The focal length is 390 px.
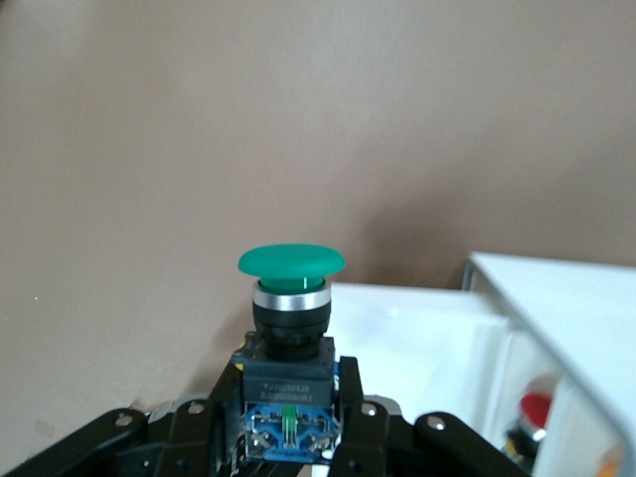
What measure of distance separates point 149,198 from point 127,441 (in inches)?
15.61

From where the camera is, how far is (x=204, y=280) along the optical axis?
0.478m

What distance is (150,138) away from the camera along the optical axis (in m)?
0.434

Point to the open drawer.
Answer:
(417, 324)

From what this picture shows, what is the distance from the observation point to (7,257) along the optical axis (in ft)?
1.630

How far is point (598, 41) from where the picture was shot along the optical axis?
362mm

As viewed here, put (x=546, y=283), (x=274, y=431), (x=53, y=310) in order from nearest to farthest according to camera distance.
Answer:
(x=274, y=431), (x=546, y=283), (x=53, y=310)

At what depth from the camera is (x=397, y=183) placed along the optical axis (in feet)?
1.378

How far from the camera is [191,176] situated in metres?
0.442

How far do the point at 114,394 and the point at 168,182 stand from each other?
1.063 ft

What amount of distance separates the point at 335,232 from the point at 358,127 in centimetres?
11.8

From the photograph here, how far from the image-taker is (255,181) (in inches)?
17.17

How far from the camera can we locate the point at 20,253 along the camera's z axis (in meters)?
0.494

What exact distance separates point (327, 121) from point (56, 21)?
310 mm

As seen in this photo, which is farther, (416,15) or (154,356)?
(154,356)

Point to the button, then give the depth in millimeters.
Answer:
(291, 289), 141 millimeters

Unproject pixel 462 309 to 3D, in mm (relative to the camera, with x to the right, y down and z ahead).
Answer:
(122, 60, 329)

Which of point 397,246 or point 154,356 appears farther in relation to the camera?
point 154,356

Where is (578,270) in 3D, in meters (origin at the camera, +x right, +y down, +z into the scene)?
(0.271, 0.032, 0.400)
